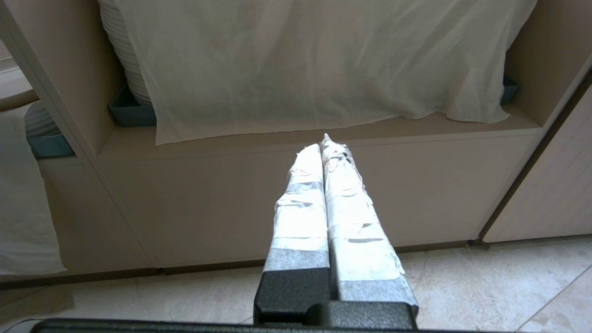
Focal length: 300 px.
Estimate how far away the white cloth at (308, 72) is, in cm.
53.8
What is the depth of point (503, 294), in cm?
73.7
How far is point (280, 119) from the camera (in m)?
0.56
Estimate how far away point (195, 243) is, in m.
0.70
